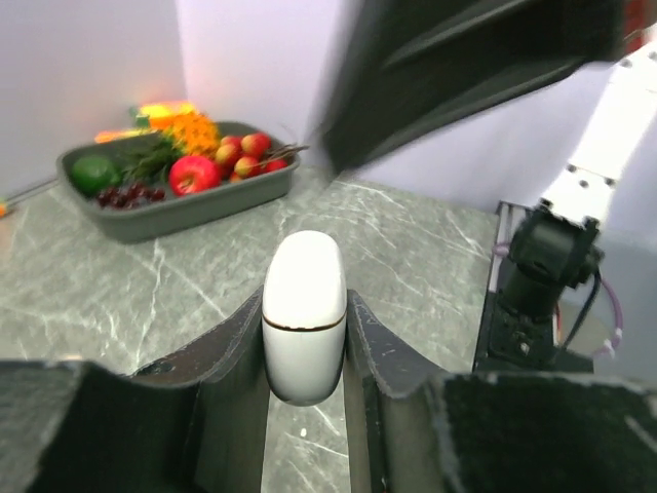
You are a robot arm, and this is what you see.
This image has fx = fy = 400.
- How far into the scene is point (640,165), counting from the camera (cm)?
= 63.2
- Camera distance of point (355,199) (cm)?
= 72.0
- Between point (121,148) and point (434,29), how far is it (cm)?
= 70.3
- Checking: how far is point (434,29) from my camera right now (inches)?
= 4.3
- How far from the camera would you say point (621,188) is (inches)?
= 26.0
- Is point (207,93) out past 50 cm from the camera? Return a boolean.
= True
